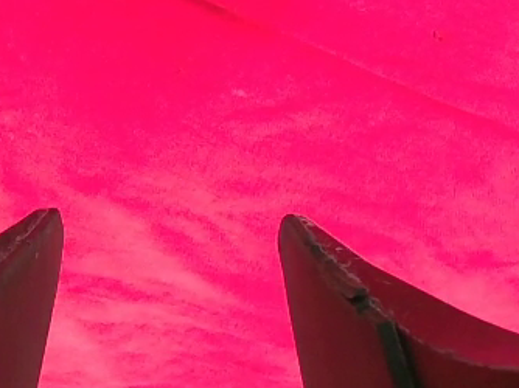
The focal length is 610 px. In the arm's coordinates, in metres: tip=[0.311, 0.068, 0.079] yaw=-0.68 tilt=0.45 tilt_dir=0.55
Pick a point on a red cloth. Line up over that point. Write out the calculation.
Red cloth: pixel (184, 10)
Spot straight below the gripper: (141, 120)
Error right in the picture ≈ 0.014 m
Error up in the picture ≈ 0.038 m
Picture right, in the arm's axes = (cos(yaw), sin(yaw)) = (cos(-0.68), sin(-0.68)) = (0.778, -0.629)
Picture up, in the arm's axes = (-sin(yaw), cos(yaw)) = (0.629, 0.778)
Move = error right × picture right + error up × picture up = 0.014 × (0.778, -0.629) + 0.038 × (0.629, 0.778) = (0.035, 0.021) m
Goal = tip + move = (0.311, 0.068) + (0.035, 0.021) = (0.346, 0.089) m
Distance to move = √(0.035² + 0.021²) = 0.041 m
Lined up to begin with (within 0.02 m)? 0.041 ≥ 0.02, so no
